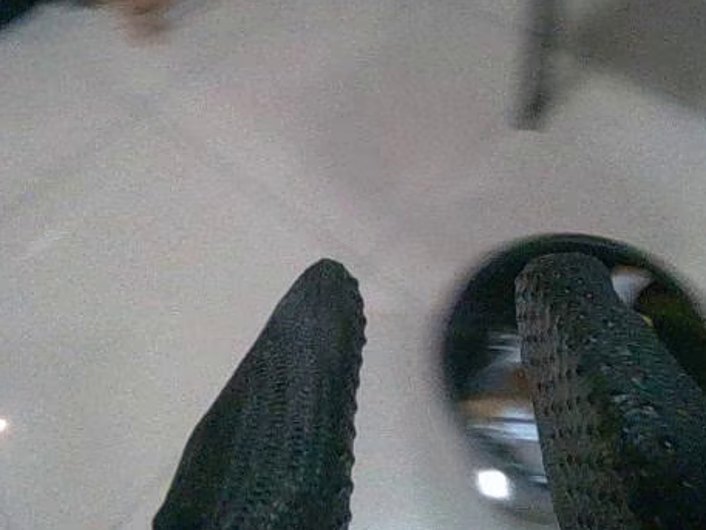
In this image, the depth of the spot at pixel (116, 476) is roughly 802 millimetres.
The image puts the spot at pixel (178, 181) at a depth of 991 millimetres.
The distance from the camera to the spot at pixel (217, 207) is 960 millimetres.
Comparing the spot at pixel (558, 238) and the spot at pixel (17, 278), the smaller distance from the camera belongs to the spot at pixel (558, 238).
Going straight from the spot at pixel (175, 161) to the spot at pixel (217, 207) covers 122 millimetres.
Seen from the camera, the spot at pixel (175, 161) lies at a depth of 1013 millimetres.
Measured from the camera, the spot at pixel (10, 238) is 989 millimetres away.
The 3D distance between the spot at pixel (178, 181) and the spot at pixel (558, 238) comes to 617 millimetres.
